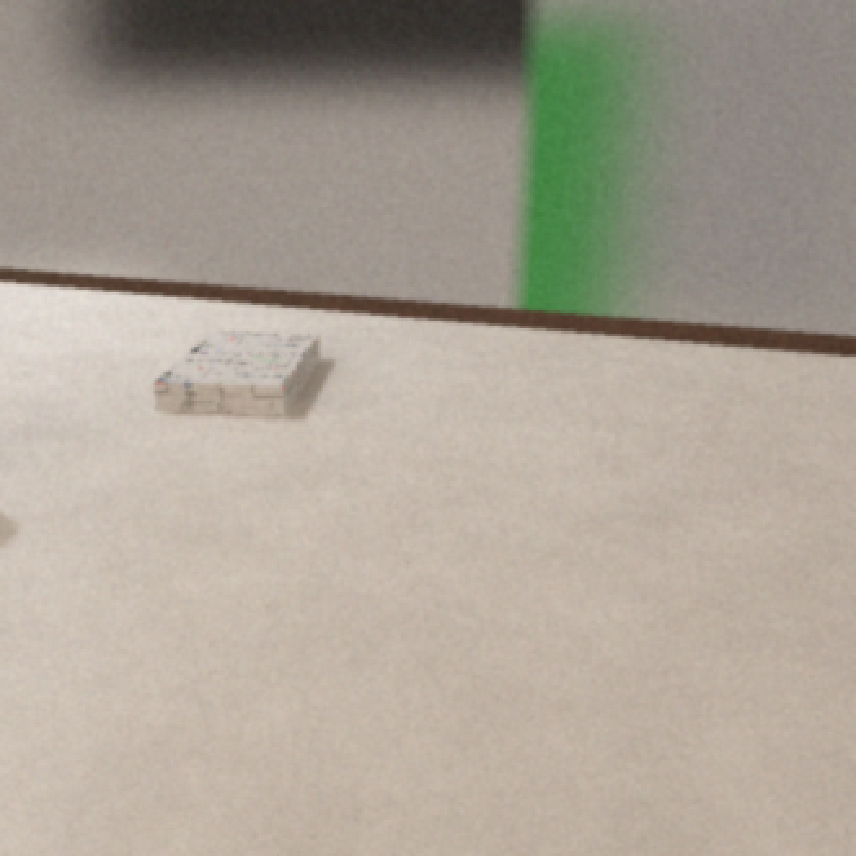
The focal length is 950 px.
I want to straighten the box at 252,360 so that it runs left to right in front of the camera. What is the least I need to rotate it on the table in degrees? 87
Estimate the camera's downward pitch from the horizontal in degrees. 19
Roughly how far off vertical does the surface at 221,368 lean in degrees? 90
